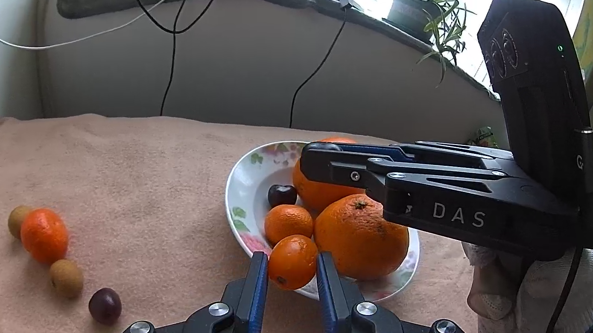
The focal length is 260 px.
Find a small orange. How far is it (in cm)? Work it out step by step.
Pixel: (291, 267)
Edge pixels: (289, 289), (295, 235)
Span in the image = sqrt((295 - 289)^2 + (289 - 235)^2) = 54 px
Real span: about 2.6 cm
Depth = focal length * real span / span in the image = 260 * 2.6 / 54 = 12.5 cm
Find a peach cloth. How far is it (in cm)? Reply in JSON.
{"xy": [137, 188], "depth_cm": 20.5}
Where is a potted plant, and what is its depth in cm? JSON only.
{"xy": [443, 15], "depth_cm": 36.4}
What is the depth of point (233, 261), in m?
0.189
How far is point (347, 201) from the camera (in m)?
0.193
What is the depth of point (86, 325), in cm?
11.3
